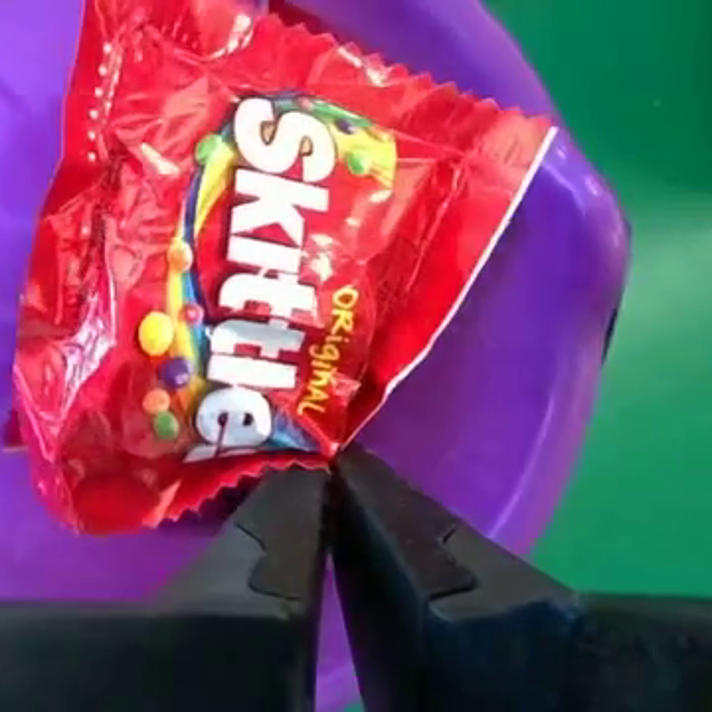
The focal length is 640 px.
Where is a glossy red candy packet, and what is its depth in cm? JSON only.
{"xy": [293, 180], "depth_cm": 9.0}
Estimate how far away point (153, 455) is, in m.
0.095
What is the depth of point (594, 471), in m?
0.263
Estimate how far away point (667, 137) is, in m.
0.251
